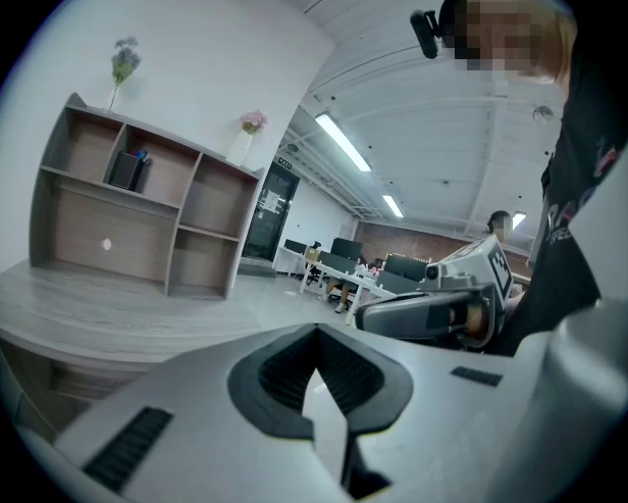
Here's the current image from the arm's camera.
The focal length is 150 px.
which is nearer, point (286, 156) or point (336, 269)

point (336, 269)

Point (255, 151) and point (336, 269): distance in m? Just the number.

1.97

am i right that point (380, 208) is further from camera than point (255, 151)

Yes.

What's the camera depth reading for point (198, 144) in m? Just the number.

0.41

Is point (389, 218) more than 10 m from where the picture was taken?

No.

